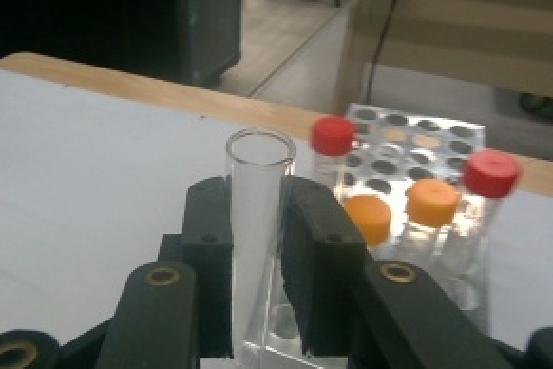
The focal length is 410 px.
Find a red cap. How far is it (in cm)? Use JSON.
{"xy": [331, 135], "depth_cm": 19.1}
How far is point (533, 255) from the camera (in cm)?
31.8
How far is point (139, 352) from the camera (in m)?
0.055
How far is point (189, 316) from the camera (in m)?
0.063
